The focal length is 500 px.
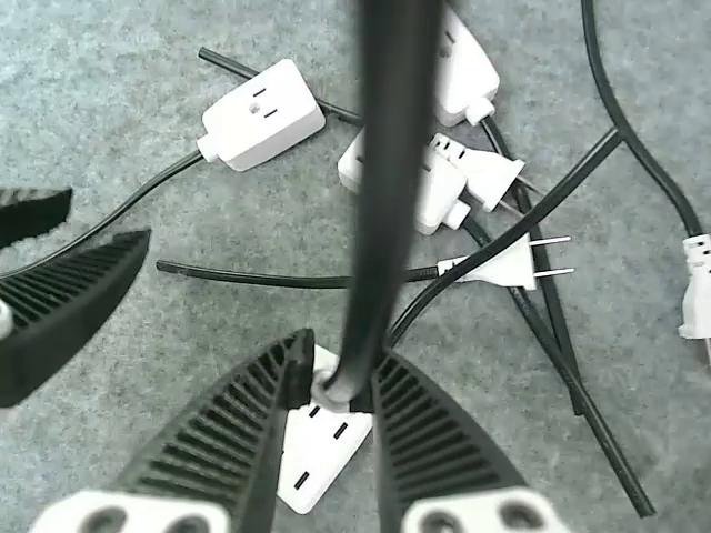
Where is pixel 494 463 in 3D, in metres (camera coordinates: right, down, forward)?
(0.024, 0.034, 0.085)

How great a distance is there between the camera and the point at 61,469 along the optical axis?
8.40 inches

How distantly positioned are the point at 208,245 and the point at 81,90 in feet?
0.365

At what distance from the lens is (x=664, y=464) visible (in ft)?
0.615

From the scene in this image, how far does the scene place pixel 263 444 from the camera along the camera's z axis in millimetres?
91

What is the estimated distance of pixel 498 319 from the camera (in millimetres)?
207

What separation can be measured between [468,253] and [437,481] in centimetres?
14.1

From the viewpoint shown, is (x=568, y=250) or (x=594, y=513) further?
(x=568, y=250)

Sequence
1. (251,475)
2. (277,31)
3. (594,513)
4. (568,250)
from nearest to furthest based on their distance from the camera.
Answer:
(251,475), (594,513), (568,250), (277,31)

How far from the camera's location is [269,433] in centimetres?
9.5

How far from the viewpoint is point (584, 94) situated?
0.225 meters

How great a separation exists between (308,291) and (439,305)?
0.056m

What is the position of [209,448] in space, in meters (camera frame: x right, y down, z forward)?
(-0.025, 0.033, 0.089)

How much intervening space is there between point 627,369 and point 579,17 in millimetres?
159

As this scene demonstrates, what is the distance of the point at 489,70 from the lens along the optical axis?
0.699 feet

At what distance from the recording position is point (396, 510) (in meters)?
0.080

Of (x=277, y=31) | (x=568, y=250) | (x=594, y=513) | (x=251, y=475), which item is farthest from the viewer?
(x=277, y=31)

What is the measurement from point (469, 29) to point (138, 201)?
0.578 feet

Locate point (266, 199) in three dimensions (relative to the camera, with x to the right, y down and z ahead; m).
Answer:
(-0.039, -0.028, 0.231)

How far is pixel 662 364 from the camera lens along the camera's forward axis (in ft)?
0.642

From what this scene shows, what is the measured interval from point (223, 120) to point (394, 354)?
147 mm

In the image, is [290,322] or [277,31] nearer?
[290,322]
